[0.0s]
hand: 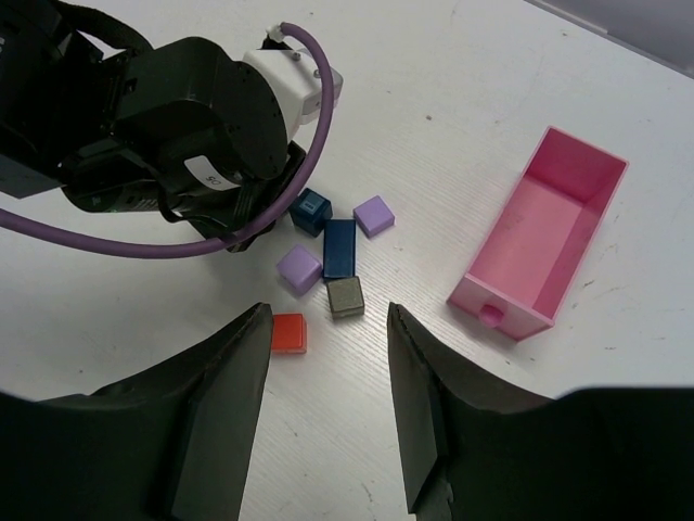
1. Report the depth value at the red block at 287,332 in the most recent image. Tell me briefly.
Around 0.356 meters.
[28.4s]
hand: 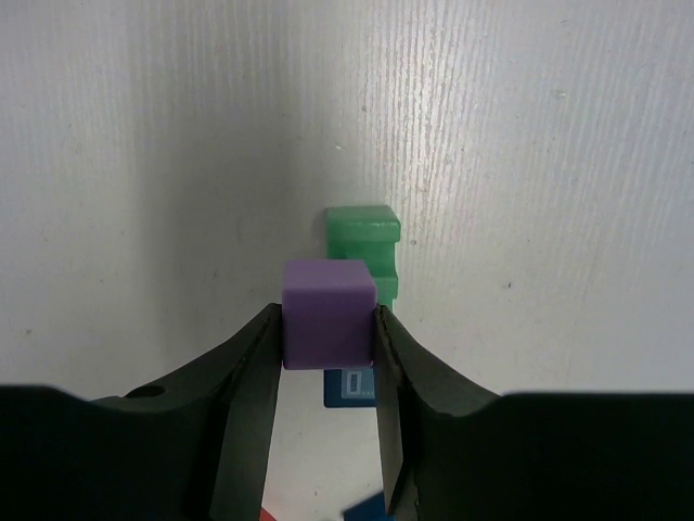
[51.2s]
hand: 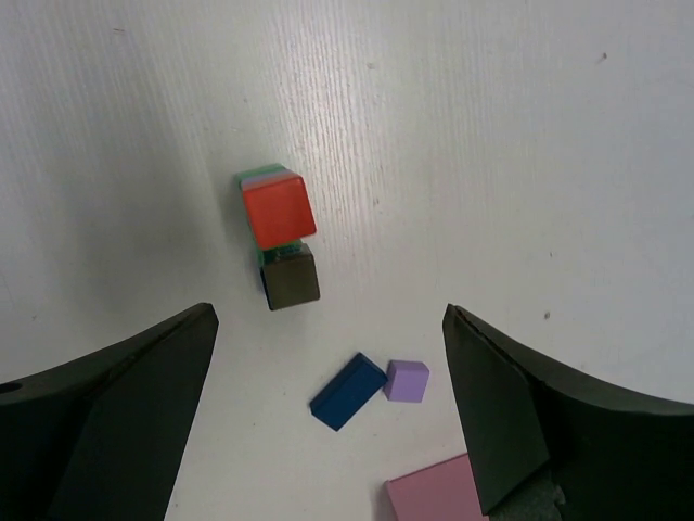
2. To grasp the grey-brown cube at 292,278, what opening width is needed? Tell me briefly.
Looks like 0.030 meters.
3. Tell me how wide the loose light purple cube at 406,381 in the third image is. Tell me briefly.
Just about 0.033 meters.
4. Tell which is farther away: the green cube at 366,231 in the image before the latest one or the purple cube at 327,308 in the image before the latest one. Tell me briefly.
The green cube.
